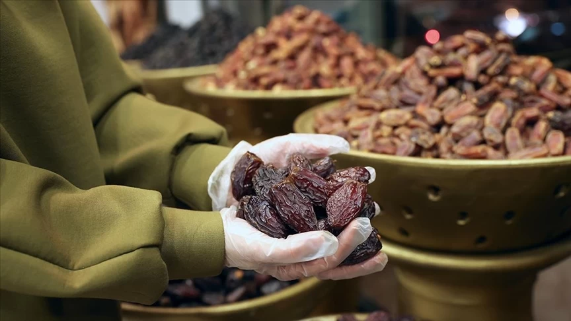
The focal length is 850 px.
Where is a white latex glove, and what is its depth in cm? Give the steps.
Location: (275, 158)
Edge pixels: (208, 179), (343, 139)
Apparent size = sqrt((343 - 208)^2 + (179 - 139)^2) = 141 px
Actual size ≈ 14.2 cm
Distance = focal length * actual size / apparent size = 850 * 14.2 / 141 = 85.6 cm
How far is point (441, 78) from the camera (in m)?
1.063
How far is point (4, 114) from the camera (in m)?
0.788
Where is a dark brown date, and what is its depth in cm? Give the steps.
Location: (293, 207)
Edge pixels: (275, 184), (312, 230)
Apparent size = sqrt((312 - 275)^2 + (230 - 184)^2) = 59 px
Actual size ≈ 5.2 cm
Distance = focal length * actual size / apparent size = 850 * 5.2 / 59 = 74.9 cm
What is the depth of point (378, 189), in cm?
92.7
